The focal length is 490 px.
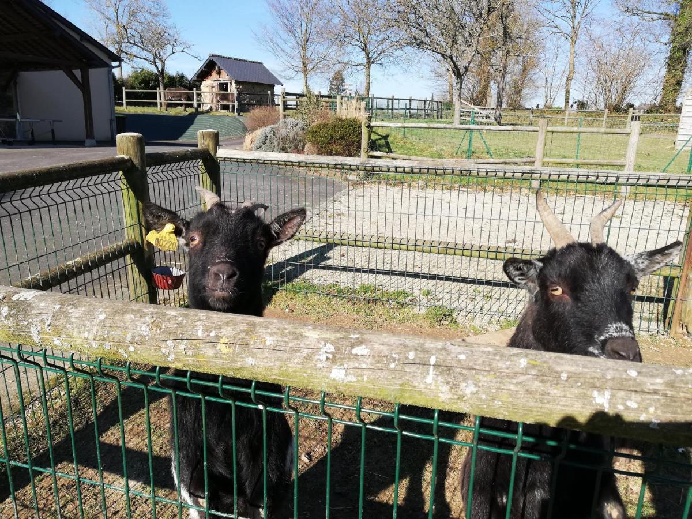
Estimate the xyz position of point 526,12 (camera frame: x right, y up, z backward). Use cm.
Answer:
(1399, 1908, -3831)

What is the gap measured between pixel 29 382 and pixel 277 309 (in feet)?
10.6

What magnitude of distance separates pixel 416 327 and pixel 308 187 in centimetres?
808

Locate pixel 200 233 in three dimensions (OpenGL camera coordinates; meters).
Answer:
(-1.15, 0.20, -3.91)

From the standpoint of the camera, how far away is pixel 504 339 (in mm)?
5504

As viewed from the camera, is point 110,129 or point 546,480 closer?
point 546,480

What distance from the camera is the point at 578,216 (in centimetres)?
1202

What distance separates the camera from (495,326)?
686cm

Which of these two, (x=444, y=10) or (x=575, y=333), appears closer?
(x=575, y=333)

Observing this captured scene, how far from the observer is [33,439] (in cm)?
420

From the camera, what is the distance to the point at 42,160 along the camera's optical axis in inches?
664

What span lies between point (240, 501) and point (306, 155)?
499cm

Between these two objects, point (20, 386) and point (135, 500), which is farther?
point (135, 500)

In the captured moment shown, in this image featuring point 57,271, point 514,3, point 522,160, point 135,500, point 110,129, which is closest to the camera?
point 135,500

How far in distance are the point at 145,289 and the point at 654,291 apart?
7.36 metres

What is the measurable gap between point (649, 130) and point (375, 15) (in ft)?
69.3

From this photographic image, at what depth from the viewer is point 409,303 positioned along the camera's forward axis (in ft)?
24.2

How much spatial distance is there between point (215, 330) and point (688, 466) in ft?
4.86

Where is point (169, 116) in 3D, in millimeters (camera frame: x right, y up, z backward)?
(-12046, 9759, -33844)

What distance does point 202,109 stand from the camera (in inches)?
1750

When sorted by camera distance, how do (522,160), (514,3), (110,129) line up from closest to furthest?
1. (522,160)
2. (110,129)
3. (514,3)

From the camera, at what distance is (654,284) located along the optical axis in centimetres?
799

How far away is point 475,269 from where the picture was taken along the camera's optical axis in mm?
8867
